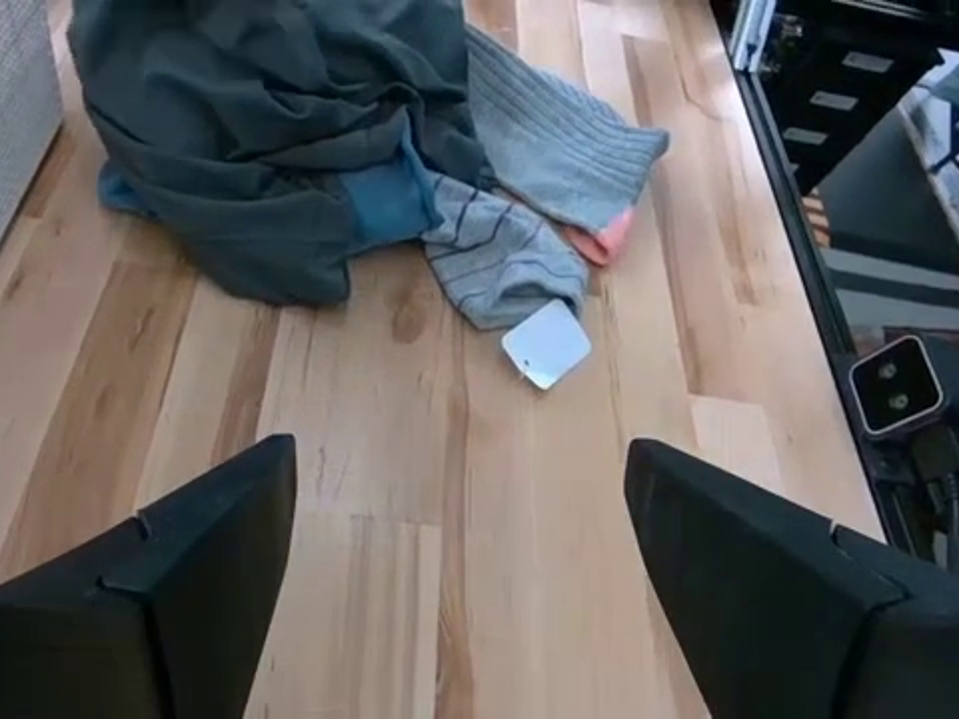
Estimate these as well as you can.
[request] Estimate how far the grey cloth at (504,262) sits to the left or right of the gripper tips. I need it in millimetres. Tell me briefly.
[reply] 44 millimeters right or so.
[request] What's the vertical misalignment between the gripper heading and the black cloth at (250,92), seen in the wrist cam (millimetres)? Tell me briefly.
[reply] About 72 millimeters up.
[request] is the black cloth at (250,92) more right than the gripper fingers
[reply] No.
